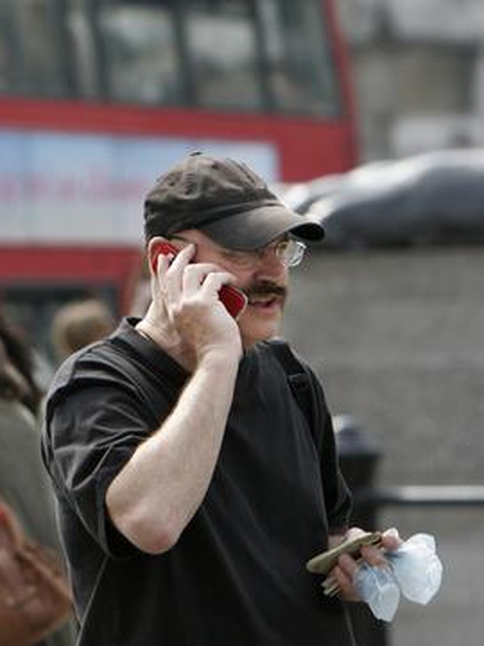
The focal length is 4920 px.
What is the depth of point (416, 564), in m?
5.989
